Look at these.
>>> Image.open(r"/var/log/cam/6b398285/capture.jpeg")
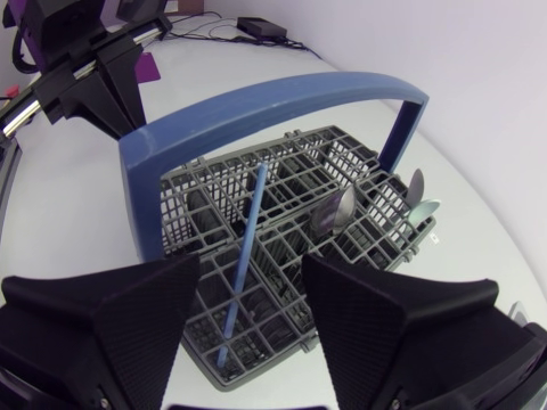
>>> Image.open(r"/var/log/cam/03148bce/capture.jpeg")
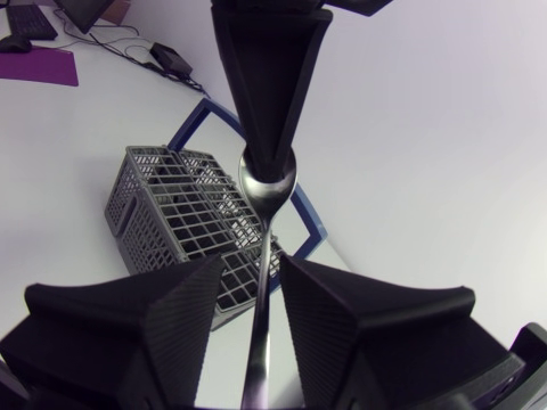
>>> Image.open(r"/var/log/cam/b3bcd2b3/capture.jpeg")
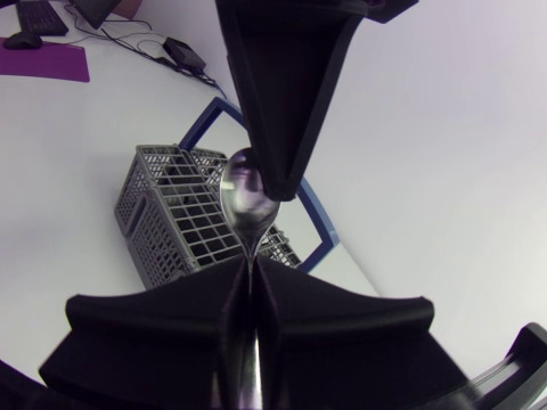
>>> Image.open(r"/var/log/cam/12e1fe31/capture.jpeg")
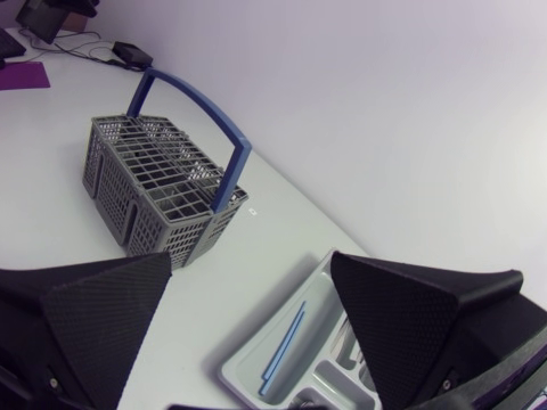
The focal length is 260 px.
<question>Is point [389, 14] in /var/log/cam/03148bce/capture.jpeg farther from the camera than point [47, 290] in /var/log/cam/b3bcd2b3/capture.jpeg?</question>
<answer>yes</answer>
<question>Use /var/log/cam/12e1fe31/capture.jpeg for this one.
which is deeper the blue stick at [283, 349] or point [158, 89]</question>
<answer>point [158, 89]</answer>
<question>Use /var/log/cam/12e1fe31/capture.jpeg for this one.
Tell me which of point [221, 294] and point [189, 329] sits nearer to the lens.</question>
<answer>point [189, 329]</answer>
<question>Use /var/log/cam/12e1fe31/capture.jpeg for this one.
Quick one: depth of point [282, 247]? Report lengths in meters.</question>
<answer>about 0.527 meters</answer>
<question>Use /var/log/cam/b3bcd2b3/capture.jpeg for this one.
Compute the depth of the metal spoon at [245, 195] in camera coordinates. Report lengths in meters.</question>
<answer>about 0.108 meters</answer>
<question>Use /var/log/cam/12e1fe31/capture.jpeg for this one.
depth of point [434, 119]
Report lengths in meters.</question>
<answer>about 0.575 meters</answer>
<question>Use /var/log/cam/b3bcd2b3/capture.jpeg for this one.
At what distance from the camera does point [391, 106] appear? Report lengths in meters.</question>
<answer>about 0.635 meters</answer>
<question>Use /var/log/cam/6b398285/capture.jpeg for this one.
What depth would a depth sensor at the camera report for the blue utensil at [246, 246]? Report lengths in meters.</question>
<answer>about 0.138 meters</answer>
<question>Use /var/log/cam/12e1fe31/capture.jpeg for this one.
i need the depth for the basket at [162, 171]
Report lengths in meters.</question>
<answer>about 0.291 meters</answer>
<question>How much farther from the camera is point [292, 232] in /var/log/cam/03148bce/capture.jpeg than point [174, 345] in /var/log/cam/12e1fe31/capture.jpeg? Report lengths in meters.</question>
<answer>0.391 meters</answer>
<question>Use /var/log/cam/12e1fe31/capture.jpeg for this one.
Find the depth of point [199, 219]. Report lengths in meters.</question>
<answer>about 0.280 meters</answer>
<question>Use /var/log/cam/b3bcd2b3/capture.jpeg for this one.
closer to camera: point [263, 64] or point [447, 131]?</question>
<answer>point [263, 64]</answer>
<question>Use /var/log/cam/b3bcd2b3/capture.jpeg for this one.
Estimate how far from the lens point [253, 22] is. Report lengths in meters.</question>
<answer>about 0.068 meters</answer>
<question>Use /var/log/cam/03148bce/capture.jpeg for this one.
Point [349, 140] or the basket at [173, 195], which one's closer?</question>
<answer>the basket at [173, 195]</answer>
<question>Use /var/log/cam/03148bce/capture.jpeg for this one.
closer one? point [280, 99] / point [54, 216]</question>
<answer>point [280, 99]</answer>
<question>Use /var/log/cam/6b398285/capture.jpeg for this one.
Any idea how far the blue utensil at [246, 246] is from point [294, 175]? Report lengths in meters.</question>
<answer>about 0.083 meters</answer>
